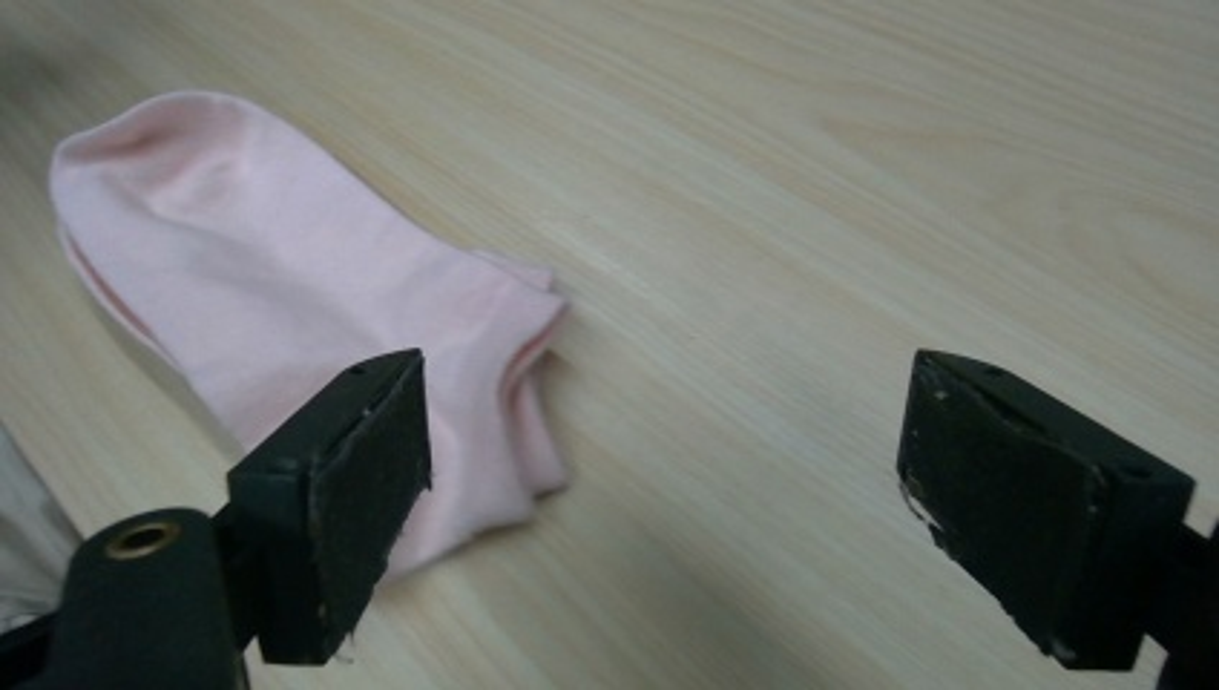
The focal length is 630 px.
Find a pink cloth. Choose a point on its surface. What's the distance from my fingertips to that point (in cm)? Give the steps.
Where the fingertips would meet: pixel (657, 381), depth ~ 11.2 cm
Pink cloth: pixel (242, 254), depth ~ 20.4 cm
Ahead = object depth - fingertip depth = 20.4 - 11.2 = 9.2 cm
Right of the fingertips ~ -12.9 cm
Down from the fingertips ~ -3.6 cm
Distance = sqrt(ahead**2 + right**2 + down**2) = sqrt(9.2**2 + (-12.9)**2 + (-3.6)**2) = 16.2 cm
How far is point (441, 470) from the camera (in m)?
0.16
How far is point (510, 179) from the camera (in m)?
0.21
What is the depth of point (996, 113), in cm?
20.9
